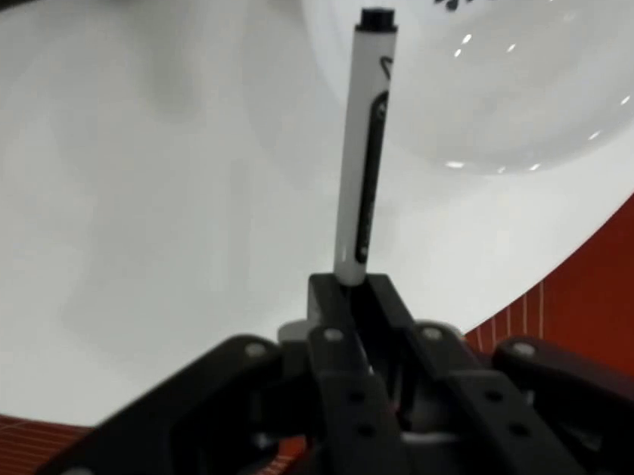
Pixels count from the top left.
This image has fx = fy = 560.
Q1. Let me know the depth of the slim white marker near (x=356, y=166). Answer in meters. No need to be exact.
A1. About 0.14 m.

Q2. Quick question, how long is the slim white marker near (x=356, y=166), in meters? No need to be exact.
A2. About 0.07 m.

